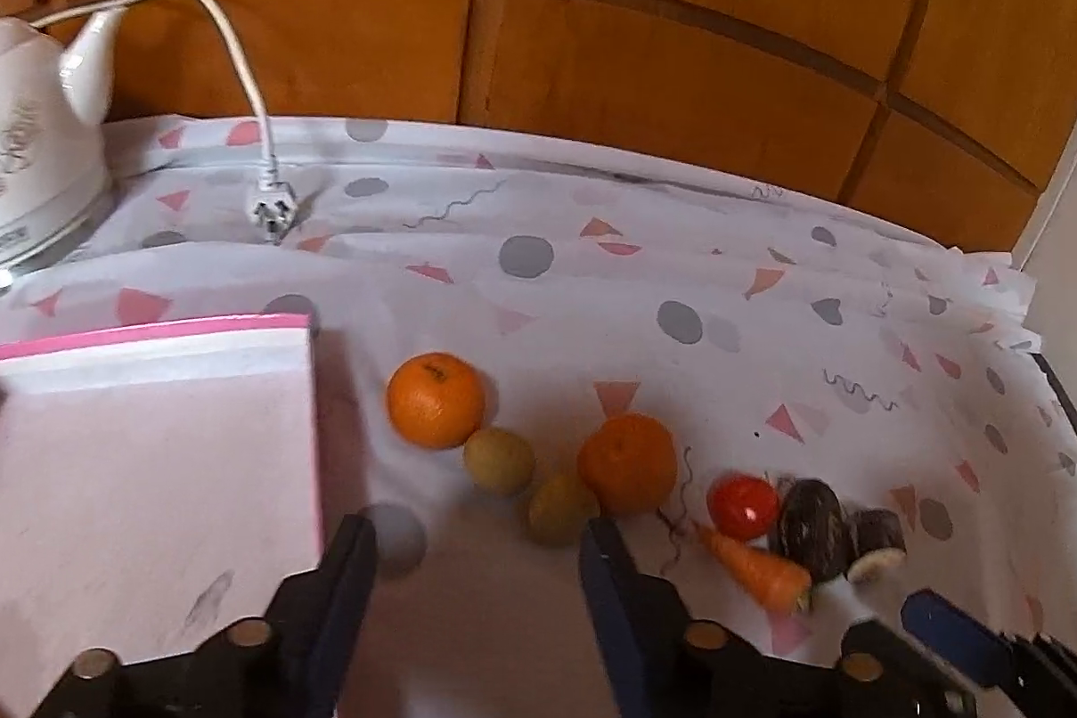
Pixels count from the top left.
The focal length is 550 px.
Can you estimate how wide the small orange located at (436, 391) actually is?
Looks like 0.038 metres.
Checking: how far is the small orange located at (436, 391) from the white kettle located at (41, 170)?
Looks like 0.291 metres.
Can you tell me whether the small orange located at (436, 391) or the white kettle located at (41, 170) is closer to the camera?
The small orange is closer.
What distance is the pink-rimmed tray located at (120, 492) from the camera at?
Estimated at 0.181 metres.
